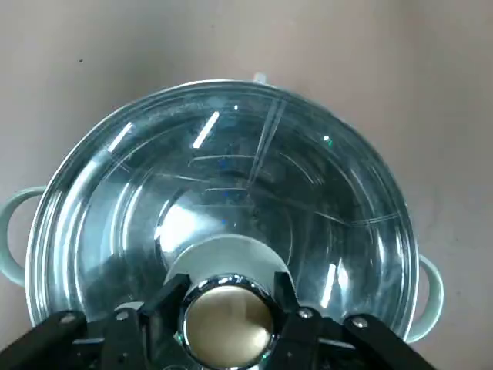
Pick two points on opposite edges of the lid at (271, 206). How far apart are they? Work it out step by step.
True size ≈ 21.9 cm
Edge pixels: (42, 198), (406, 212)
Apparent size = √((406 - 42)² + (212 - 198)²) = 364 px
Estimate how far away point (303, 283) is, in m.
0.243
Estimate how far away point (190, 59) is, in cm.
30.9
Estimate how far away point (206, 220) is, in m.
0.271
